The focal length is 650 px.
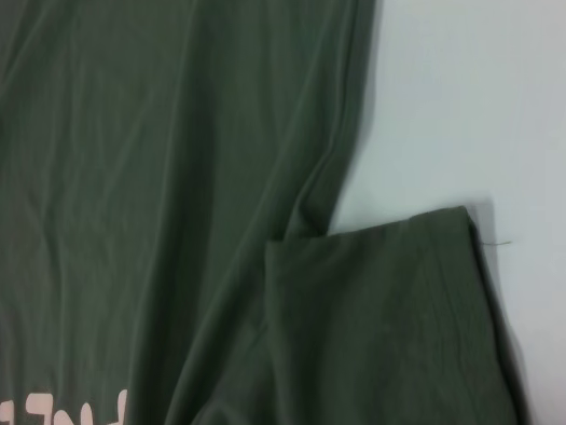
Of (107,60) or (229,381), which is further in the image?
(107,60)

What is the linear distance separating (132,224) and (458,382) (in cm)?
20.8

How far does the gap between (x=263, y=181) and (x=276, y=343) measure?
7.6 cm

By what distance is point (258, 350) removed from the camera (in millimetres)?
276

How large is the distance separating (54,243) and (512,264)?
0.974 feet

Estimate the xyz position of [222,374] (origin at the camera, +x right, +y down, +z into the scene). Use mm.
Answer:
(-26, 71, 287)

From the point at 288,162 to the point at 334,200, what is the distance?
1.18 inches

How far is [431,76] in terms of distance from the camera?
248mm

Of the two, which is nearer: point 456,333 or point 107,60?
point 456,333

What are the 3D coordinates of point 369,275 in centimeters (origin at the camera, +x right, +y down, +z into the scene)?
(3.3, 2.4, 24.5)

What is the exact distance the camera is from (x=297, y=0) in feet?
0.998

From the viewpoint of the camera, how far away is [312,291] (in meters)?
0.255

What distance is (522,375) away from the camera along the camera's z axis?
20.6cm

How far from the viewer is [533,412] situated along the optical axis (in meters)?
0.202

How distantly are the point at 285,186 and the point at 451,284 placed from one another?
0.293ft

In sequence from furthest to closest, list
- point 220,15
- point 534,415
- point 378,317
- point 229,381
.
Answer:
point 220,15 → point 229,381 → point 378,317 → point 534,415

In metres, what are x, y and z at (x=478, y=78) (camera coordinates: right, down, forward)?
(0.070, -0.048, 0.235)

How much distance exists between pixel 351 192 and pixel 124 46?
0.211m

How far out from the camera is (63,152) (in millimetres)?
430

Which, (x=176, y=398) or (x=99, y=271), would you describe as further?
(x=99, y=271)

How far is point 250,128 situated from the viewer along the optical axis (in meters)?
0.309

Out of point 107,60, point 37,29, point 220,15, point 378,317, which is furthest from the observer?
point 37,29

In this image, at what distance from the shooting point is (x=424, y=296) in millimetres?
229
